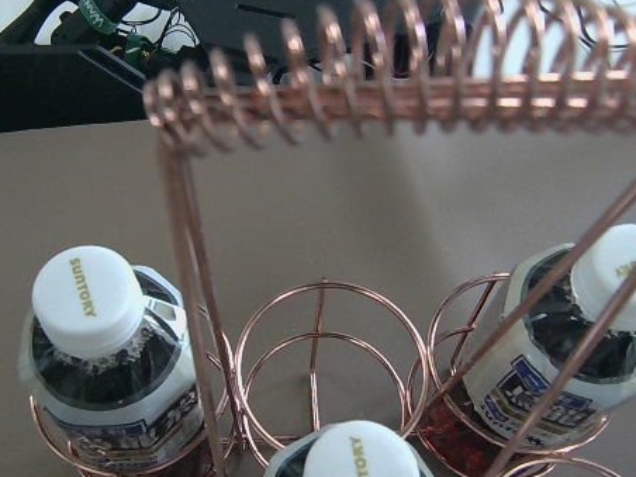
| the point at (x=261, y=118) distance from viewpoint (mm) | 93 |
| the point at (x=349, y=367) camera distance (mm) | 411 |
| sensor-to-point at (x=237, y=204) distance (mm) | 476 |
